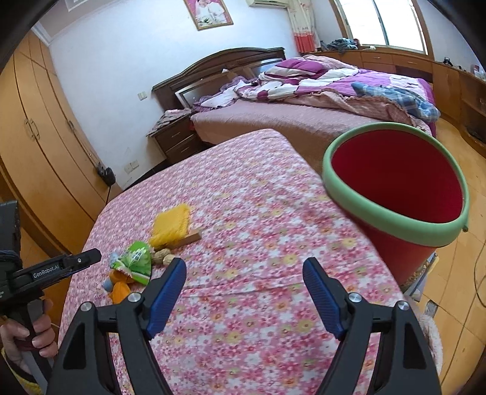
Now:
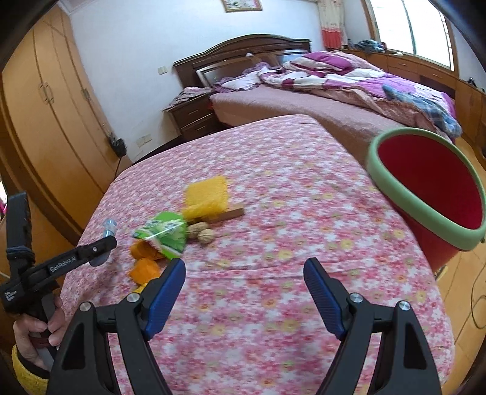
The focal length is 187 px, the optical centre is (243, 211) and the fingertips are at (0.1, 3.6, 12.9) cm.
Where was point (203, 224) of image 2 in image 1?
[166, 251]
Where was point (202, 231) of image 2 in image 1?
[165, 256]
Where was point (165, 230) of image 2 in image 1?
[133, 258]
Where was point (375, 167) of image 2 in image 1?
[327, 174]
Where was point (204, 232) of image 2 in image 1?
[166, 258]
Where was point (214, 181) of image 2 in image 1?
[177, 209]
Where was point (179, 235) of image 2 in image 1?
[145, 262]
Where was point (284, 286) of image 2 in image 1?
[230, 301]
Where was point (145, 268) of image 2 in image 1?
[120, 290]
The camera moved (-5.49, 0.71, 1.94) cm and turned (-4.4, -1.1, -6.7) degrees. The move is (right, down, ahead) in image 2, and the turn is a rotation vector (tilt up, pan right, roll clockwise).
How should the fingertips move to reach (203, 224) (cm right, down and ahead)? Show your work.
In image 1: (166, 251)
Lens distortion: too large to triangulate
Depth by eye ≈ 21.2 cm
Right of the camera = (x - centre x) * depth / focal length = (203 - 243) * 21.2 / 187 = -4.5 cm
Down from the camera = (y - centre y) * depth / focal length = (224 - 211) * 21.2 / 187 = 1.5 cm
From the fingertips = (right, down, depth) - fingertips = (-4.5, 1.5, 21.2) - (0.1, 3.6, 12.9) = (-4.6, -2.1, 8.3) cm
Would the fingertips close on that exact spot? no
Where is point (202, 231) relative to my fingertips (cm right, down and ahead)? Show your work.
In image 1: (165, 256)
Lens distortion: too large to triangulate
Depth by eye ≈ 20.8 cm
Right of the camera ≈ -4.7 cm
Down from the camera ≈ 2.3 cm
From the fingertips = (right, down, depth) - fingertips = (-4.7, 2.3, 20.8) - (0.1, 3.6, 12.9) = (-4.8, -1.3, 7.9) cm
Would the fingertips close on that exact spot? no
